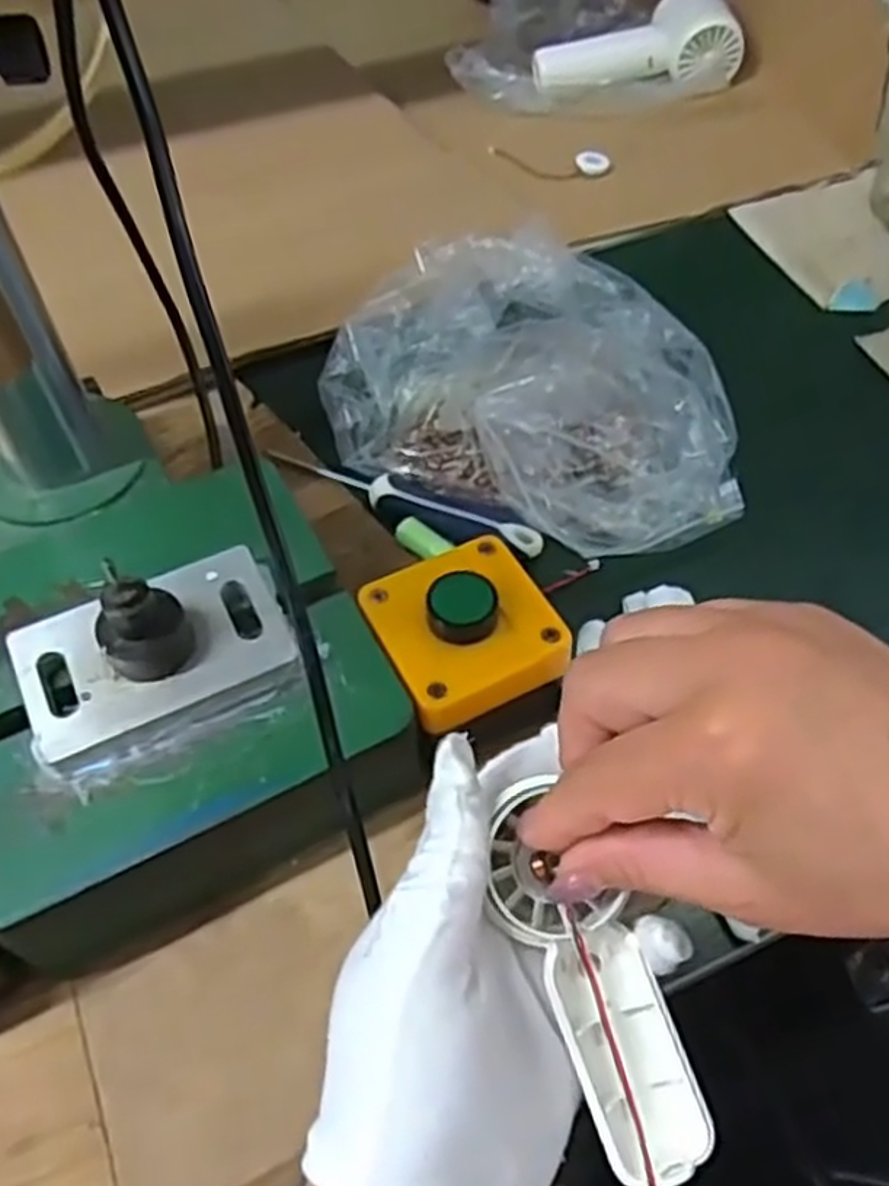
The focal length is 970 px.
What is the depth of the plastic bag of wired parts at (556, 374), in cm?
50.2
